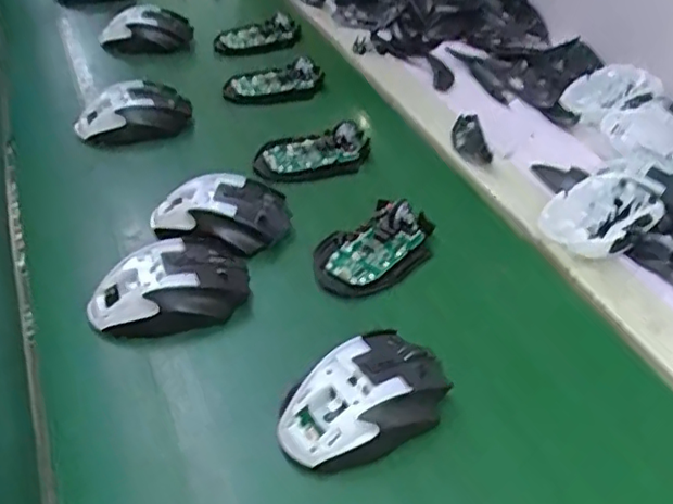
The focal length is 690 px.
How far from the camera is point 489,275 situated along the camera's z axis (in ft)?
1.777

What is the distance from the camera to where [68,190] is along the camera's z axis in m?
0.767

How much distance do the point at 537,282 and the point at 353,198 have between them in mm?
179

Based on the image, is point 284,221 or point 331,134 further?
point 331,134

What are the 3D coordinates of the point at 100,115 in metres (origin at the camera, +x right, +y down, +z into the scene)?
(-0.238, -0.137, 0.691)

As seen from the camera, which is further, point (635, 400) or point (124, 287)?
point (124, 287)

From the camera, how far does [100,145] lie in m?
0.707

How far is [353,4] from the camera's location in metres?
0.969

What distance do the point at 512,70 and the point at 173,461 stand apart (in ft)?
2.061

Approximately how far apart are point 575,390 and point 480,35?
592 millimetres

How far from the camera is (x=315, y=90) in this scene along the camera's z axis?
78.9 cm

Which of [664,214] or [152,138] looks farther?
[152,138]

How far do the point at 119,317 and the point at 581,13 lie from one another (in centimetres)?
111.6

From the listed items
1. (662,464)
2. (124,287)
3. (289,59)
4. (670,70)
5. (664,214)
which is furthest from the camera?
(670,70)

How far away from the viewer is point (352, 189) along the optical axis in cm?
63.0

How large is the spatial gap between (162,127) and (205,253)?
0.221 m

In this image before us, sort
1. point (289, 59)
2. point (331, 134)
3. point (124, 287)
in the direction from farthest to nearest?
point (289, 59) → point (331, 134) → point (124, 287)

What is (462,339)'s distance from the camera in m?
0.486

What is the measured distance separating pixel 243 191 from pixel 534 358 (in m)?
0.275

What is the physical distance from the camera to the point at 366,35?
897 mm

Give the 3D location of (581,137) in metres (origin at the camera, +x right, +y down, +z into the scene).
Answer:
(0.261, -0.122, 0.731)

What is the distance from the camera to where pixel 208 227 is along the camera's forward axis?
566 millimetres

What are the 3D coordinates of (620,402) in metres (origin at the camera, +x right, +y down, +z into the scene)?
(0.187, 0.099, 0.451)
